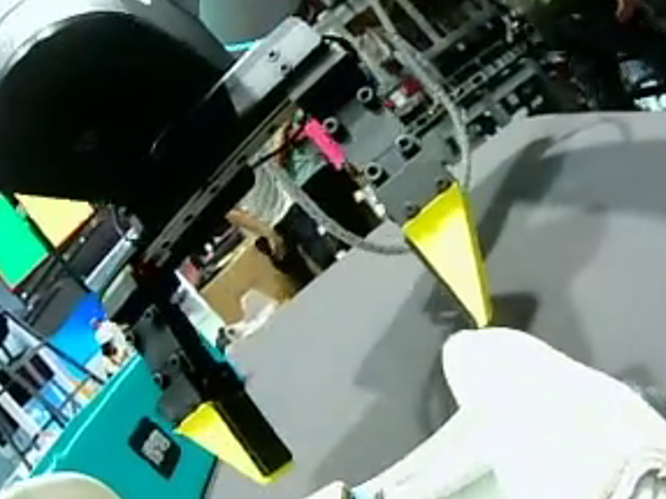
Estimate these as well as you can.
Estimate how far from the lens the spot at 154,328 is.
I'd estimate 0.17 m.

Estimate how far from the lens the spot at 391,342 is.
I'd estimate 0.44 m.

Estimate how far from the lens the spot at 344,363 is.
I'd estimate 0.48 m.

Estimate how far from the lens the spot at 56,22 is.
I'd estimate 0.10 m.

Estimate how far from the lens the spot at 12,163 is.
I'd estimate 0.12 m.

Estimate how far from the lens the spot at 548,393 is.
I'd estimate 0.08 m.

